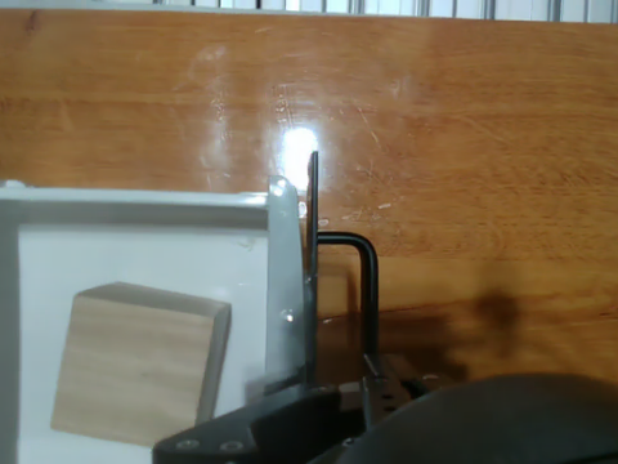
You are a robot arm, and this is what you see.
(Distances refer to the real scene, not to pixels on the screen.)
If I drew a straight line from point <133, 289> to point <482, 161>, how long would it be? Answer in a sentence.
The straight-line distance between point <133, 289> and point <482, 161> is 25.2 cm.
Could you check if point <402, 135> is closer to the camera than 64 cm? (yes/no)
yes
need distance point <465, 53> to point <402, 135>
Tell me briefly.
Straight-line distance, point <465, 53> to point <402, 135>: 7.1 cm.
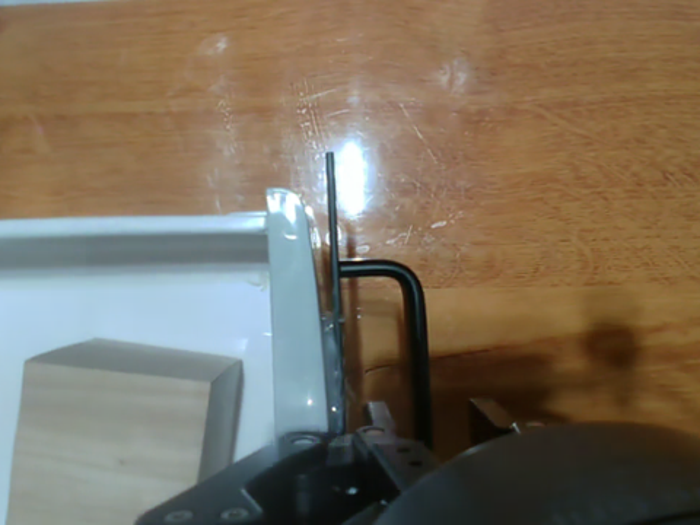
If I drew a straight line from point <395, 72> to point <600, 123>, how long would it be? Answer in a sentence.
The straight-line distance between point <395, 72> and point <600, 123> is 11.4 cm.
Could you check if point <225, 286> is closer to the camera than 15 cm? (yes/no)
no
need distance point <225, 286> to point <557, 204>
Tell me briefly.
Straight-line distance, point <225, 286> to point <557, 204>: 18.5 cm.
